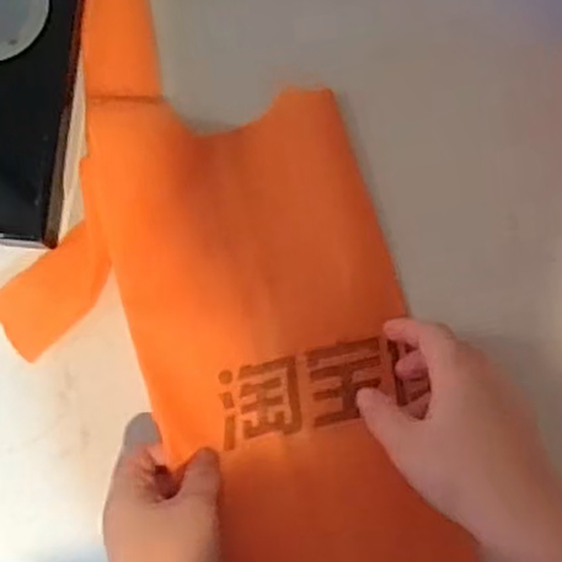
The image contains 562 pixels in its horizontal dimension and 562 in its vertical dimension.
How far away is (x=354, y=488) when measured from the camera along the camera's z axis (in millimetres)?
493

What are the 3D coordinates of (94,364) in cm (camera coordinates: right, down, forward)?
(-12.5, 5.6, 53.6)

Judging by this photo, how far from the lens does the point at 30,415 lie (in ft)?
1.757

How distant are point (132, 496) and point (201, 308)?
130mm

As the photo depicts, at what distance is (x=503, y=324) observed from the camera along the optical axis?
20.94 inches

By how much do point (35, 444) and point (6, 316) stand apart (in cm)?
8.9

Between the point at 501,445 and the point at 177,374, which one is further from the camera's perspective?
the point at 177,374

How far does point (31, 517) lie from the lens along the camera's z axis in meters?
0.531

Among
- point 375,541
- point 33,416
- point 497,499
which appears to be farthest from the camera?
point 33,416

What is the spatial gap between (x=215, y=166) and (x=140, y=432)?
183 mm

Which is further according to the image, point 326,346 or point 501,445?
point 326,346

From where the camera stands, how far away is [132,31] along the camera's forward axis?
0.588 meters

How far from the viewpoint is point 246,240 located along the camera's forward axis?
53.2 cm

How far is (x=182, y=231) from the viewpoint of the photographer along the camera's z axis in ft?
1.736

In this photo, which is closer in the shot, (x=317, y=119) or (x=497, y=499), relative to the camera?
(x=497, y=499)

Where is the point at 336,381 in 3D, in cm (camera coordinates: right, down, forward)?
(3.4, 6.3, 50.9)

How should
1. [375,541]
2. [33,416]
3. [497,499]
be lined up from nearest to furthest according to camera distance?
[497,499], [375,541], [33,416]

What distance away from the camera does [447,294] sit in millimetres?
533

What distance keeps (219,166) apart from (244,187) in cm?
2.2

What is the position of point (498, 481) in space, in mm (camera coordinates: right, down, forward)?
(106, 98, 403)

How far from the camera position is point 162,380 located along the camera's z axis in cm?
50.4

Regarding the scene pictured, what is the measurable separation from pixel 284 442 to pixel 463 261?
0.538ft

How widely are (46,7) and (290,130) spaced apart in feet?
0.667
